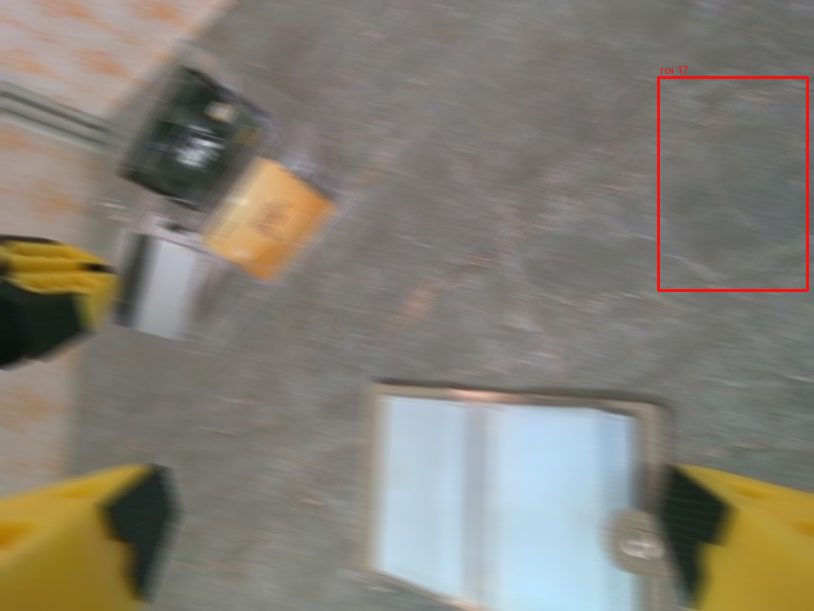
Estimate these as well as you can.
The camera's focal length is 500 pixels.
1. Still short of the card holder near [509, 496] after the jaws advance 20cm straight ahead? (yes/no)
No
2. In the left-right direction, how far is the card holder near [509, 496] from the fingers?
Right 4.4cm
